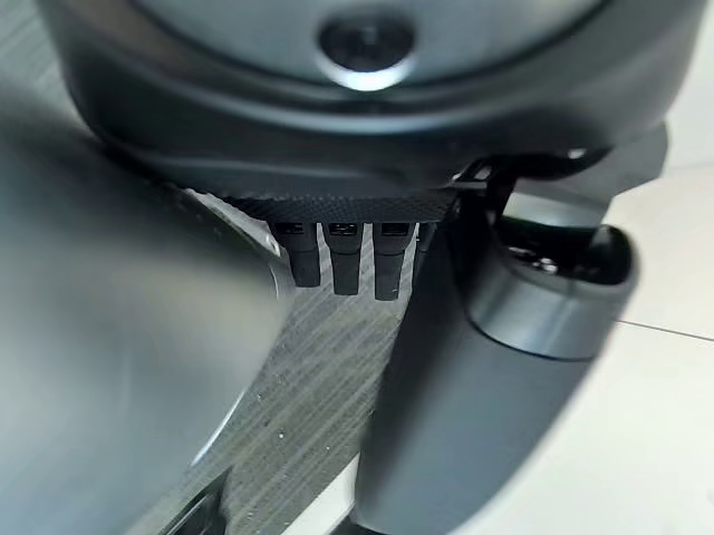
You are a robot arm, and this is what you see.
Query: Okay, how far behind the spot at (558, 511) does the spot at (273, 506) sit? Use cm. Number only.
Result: 36.3
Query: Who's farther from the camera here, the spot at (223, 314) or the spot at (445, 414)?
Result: spot at (223, 314)
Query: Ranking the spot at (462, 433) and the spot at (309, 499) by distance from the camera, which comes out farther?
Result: spot at (309, 499)
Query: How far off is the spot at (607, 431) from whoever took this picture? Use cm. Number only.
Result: 40.1
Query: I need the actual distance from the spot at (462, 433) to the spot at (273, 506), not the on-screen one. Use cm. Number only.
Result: 84.3
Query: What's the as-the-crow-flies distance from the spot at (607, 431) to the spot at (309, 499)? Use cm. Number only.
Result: 63.5
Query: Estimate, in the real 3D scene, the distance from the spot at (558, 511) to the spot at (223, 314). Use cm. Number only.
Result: 44.8
